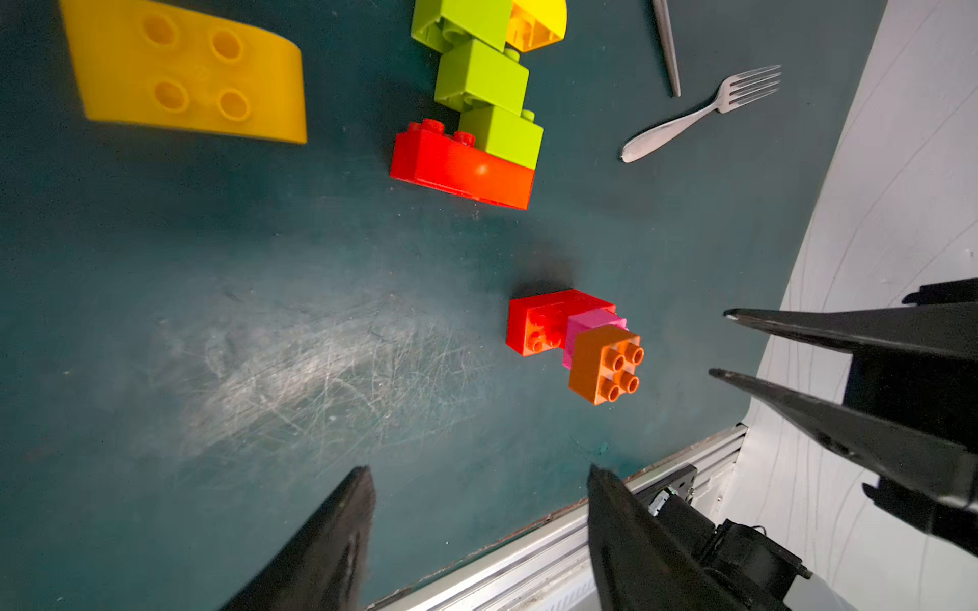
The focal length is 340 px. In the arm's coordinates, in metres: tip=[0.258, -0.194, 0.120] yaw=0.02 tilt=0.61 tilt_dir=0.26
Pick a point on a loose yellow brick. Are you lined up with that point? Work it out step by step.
Loose yellow brick: at (185, 75)
Spot straight below the gripper: (366, 336)
Error right in the picture ~ -0.049 m
Error up in the picture ~ 0.105 m
Picture right, in the arm's axes = (cos(yaw), sin(yaw)) = (cos(0.02), sin(0.02)) = (1.000, 0.020)
Picture up, in the arm's axes = (-sin(yaw), cos(yaw)) = (-0.020, 1.000)
Move = error right * picture right + error up * picture up = -0.049 * (1.000, 0.020) + 0.105 * (-0.020, 1.000) = (-0.051, 0.104) m
Target = tip + move = (0.258, -0.194) + (-0.051, 0.104) = (0.207, -0.090) m
Length of the move = sqrt((-0.051)**2 + 0.104**2) = 0.116 m
Lined up (within 0.02 m)? 0.116 >= 0.02, so no
